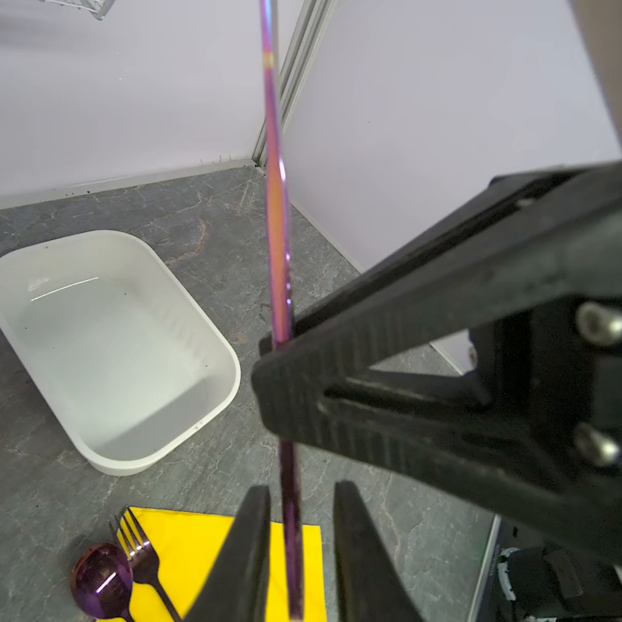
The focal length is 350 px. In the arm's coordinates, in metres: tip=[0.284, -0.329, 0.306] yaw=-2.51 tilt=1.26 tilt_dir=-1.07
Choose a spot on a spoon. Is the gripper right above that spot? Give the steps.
Spoon: at (100, 575)
Spot straight below the gripper: (293, 508)
Offset right in the image ≈ -0.047 m
Offset up in the image ≈ 0.020 m, after correcting for the viewing angle (in raw pixels, the point is below the landing spot)
Image right, in the arm's axes = (cos(yaw), sin(yaw)) = (cos(-2.51), sin(-2.51)) = (-0.807, -0.590)
Image up, in the arm's axes = (-sin(yaw), cos(yaw)) = (0.590, -0.807)
Move = offset right × image right + offset up × image up = -0.047 × (-0.807, -0.590) + 0.020 × (0.590, -0.807) = (0.050, 0.012) m
Target = tip + move = (0.284, -0.329) + (0.050, 0.012) = (0.334, -0.317) m
Distance to move = √(0.050² + 0.012²) = 0.051 m
Lined up (within 0.02 m)? 0.051 ≥ 0.02, so no
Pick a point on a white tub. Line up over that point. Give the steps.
White tub: at (128, 359)
Spot straight below the gripper: (293, 508)
Offset right in the image ≈ -0.084 m
Offset up in the image ≈ 0.207 m
Image right, in the arm's axes = (cos(yaw), sin(yaw)) = (cos(-2.51), sin(-2.51)) = (-0.807, -0.590)
Image up, in the arm's axes = (-sin(yaw), cos(yaw)) = (0.590, -0.807)
Move = offset right × image right + offset up × image up = -0.084 × (-0.807, -0.590) + 0.207 × (0.590, -0.807) = (0.190, -0.117) m
Target = tip + move = (0.284, -0.329) + (0.190, -0.117) = (0.474, -0.446) m
Distance to move = √(0.190² + (-0.117)²) = 0.223 m
Already lined up (within 0.02 m)? 0.223 ≥ 0.02, so no
